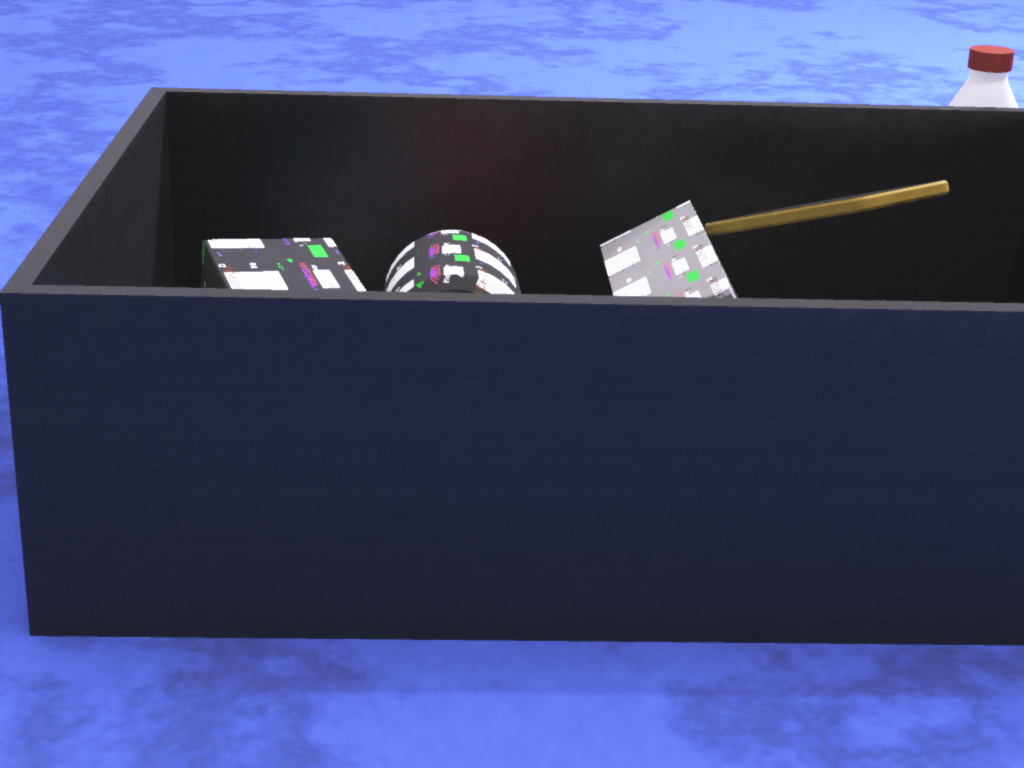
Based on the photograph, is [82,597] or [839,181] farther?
[839,181]

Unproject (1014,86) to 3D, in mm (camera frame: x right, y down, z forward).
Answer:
(594, -352, 1988)

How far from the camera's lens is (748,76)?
6.538 ft

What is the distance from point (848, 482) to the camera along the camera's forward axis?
2.528ft

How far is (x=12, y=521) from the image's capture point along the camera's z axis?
89.2cm

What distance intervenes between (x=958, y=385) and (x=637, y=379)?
14.4cm

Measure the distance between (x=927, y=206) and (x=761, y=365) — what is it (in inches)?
16.98

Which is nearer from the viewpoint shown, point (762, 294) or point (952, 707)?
point (952, 707)

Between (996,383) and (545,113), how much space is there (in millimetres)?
431

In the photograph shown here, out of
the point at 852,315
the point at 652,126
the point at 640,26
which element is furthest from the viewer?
the point at 640,26

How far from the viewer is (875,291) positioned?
1150 mm

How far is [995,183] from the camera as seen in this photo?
44.25 inches

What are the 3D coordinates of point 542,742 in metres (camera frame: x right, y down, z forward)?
(0.013, 0.154, 0.721)

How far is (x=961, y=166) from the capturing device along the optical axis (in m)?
1.119

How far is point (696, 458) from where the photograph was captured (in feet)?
2.504

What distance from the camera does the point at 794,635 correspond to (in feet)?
2.628
